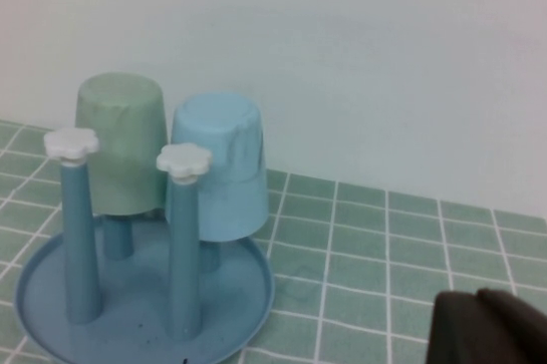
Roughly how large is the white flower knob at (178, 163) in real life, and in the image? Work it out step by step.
True size: about 2.6 cm
Edges: (157, 163), (210, 163)
Apparent size = 210 - 157 = 53 px
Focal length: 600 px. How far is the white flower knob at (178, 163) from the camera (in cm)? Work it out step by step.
Distance from the camera = focal length * true size / apparent size = 600 * 2.6 / 53 = 29.4 cm
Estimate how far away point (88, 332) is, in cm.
34.2
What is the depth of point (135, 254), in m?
0.40
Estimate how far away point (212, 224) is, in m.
0.34
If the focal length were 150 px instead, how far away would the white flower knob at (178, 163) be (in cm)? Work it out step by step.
Distance from the camera = focal length * true size / apparent size = 150 * 2.6 / 53 = 7.4 cm
